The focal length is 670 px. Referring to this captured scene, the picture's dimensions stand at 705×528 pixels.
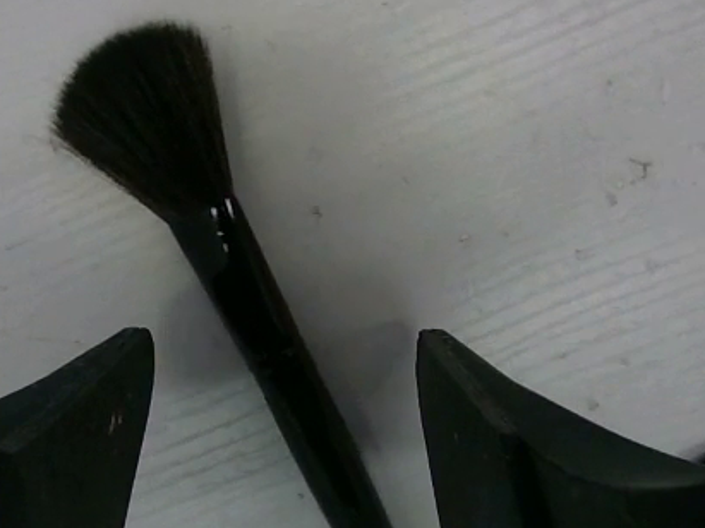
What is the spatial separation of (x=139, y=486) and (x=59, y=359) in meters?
0.038

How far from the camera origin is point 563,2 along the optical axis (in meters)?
0.146

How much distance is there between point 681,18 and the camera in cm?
14.8

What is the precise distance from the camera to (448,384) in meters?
0.118

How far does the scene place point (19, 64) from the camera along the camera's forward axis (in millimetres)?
144

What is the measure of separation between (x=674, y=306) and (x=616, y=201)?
2.9cm

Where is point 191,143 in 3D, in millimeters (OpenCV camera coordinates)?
(-34, -26, 141)

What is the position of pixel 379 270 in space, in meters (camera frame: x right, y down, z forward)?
(0.006, 0.001, 0.157)

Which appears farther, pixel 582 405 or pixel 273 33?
pixel 582 405

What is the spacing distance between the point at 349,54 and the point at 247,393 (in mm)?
82

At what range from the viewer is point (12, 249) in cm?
15.2

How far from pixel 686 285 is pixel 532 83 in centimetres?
6.0

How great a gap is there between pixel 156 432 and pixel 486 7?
0.125 m

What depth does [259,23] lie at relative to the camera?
14.4 cm

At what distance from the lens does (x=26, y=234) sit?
0.152 m

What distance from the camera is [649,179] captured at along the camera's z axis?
155mm

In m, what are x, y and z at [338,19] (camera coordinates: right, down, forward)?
(-0.003, -0.053, 0.145)

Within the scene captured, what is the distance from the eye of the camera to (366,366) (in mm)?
161
